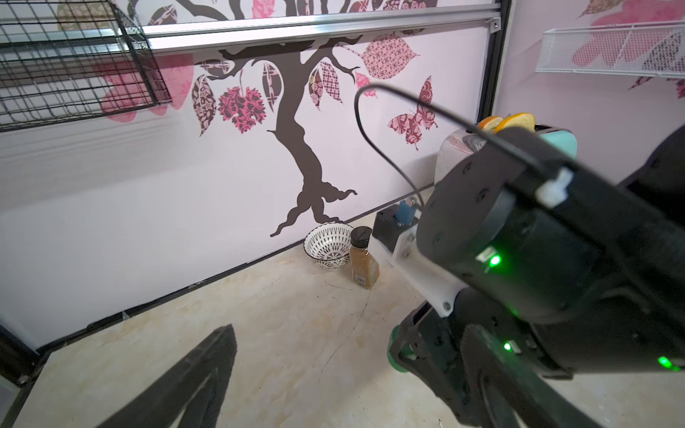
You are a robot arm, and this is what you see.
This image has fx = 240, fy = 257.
distance camera point <323, 239>
[a] 53.8 cm [b] 37.1 cm [c] 25.5 cm [d] 78.1 cm
Answer: a
Which would the camera see as farther away: point <361, 29> or point <259, 354>?
[a] point <259, 354> [b] point <361, 29>
Answer: b
Point <221, 240> vs point <119, 192>, which is nearer the lens?
[a] point <221, 240> [b] point <119, 192>
Answer: b
Point <192, 235> is how far from the camera?
[a] 36.1 cm [b] 50.6 cm
Answer: b
distance from camera to point <108, 223>?
[a] 25.8 cm [b] 15.5 cm [c] 9.3 cm [d] 43.0 cm
Answer: d
Estimate the distance that separates point <361, 29> and point <108, 223>.
[a] 34.9 cm [b] 20.5 cm [c] 12.1 cm [d] 59.3 cm
Answer: d
